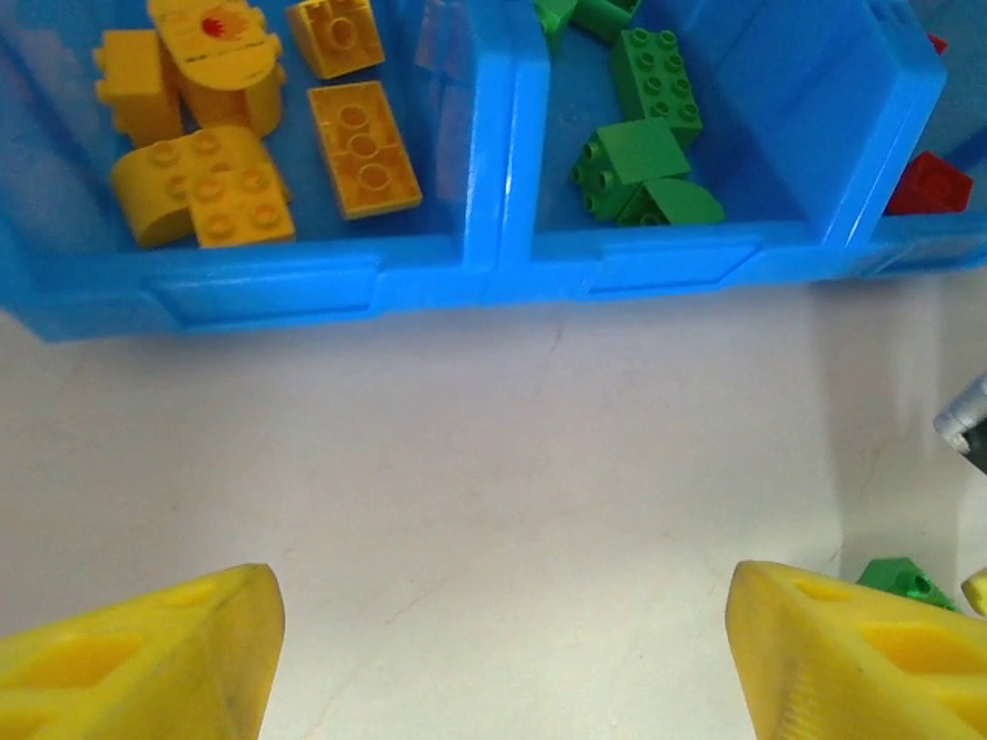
lateral and vertical fingertip move to the red lego at column 933, row 185: right by 23.4 centimeters, up by 2.1 centimeters
the red lego at column 933, row 185 approach-axis distance ahead of gripper: 26.8 centimeters
L/R offset from the gripper to the green brick at column 896, row 577: right by 16.1 centimeters
the green lego at column 653, row 84 offset from gripper (L/R): right by 7.8 centimeters
hand-cam up/down offset from the gripper axis to the green lego at column 653, row 84: up by 7.0 centimeters
the green brick at column 896, row 577 depth along approach from fingertips: 11.5 centimeters
the green lego at column 653, row 84 approach depth from fingertips: 27.2 centimeters
